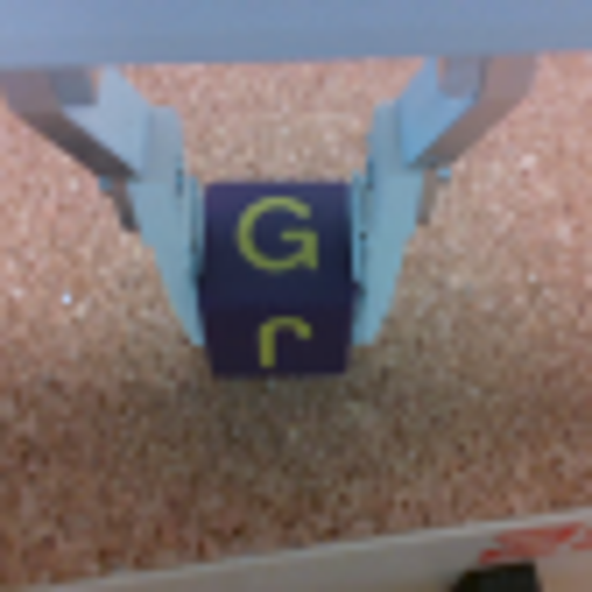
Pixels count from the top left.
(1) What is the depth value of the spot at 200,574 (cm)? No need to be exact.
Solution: 18 cm.
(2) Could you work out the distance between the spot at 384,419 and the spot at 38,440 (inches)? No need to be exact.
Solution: 4 in.
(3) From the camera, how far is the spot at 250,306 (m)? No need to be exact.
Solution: 0.17 m.
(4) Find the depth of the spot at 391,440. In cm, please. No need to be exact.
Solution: 20 cm.
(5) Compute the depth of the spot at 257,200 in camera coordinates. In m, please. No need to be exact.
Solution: 0.18 m.
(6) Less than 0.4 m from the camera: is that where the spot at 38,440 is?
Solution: Yes.
